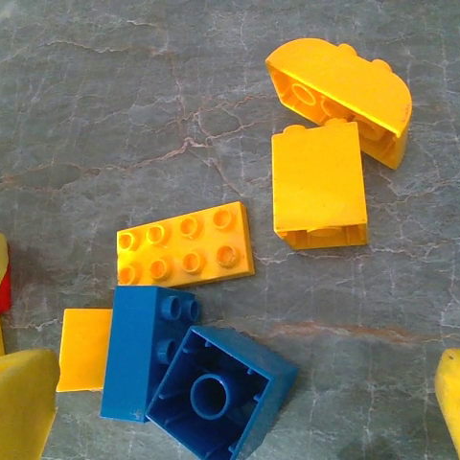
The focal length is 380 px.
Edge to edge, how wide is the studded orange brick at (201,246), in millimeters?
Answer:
31 mm.
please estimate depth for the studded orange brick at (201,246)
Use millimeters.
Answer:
163 mm.
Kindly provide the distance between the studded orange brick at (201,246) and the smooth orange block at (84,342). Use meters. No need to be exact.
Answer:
0.06 m.
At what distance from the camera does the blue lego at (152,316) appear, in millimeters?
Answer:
138 mm.
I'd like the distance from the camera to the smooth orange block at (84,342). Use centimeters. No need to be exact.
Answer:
15 cm.
